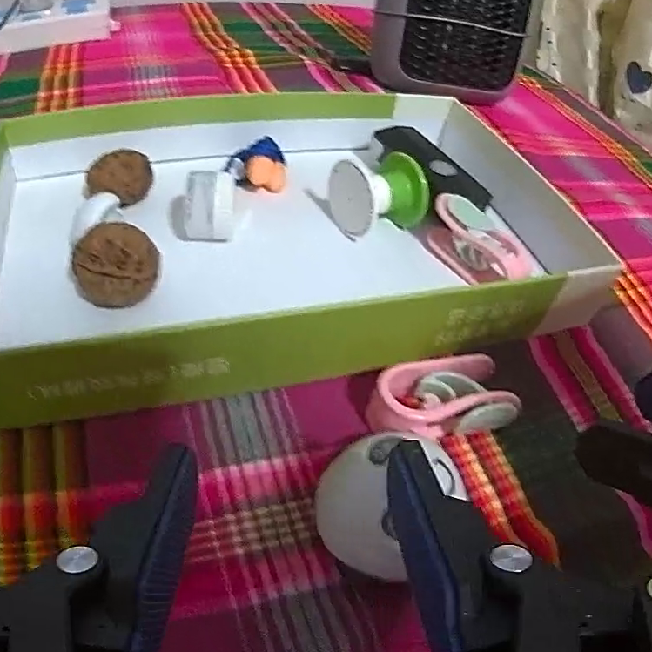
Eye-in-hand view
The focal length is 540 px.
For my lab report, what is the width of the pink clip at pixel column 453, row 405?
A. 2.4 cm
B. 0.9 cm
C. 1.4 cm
A
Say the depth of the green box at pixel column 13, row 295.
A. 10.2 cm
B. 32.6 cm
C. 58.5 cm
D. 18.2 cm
D
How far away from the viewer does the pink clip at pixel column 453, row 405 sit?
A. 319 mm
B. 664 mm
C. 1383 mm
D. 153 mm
D
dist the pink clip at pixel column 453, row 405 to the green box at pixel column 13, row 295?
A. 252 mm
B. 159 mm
B
